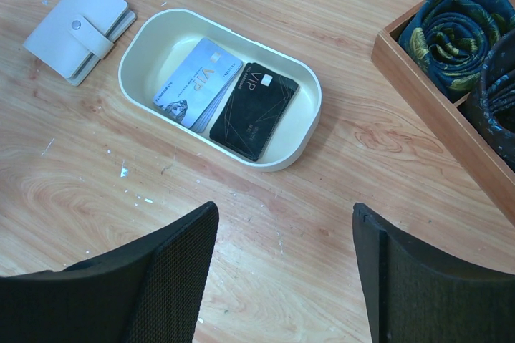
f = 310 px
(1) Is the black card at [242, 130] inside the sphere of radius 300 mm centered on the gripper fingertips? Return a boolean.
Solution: true
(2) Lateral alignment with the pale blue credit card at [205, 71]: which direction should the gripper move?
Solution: left
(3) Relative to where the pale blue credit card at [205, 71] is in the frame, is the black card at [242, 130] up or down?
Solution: down
